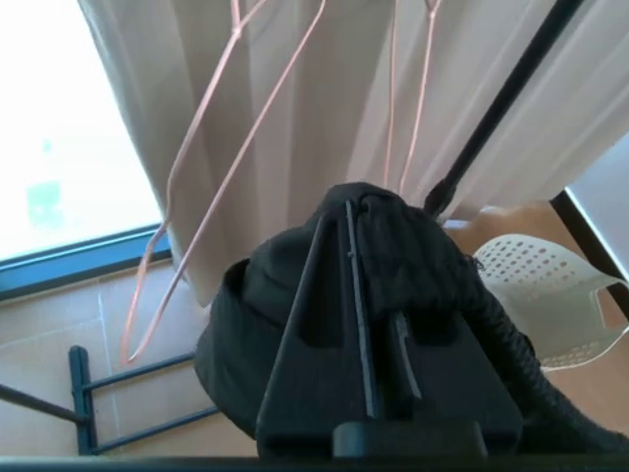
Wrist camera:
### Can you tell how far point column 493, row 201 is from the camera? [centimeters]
Estimated at 146.9 centimeters.

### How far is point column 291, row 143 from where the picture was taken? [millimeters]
Approximately 868 millimeters.

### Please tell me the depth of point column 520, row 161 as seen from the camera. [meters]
Around 1.239 meters.

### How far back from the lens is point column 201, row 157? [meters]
Roughly 0.795 meters.

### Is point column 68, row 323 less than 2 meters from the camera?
Yep.

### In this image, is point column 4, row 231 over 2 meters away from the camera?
Nope.

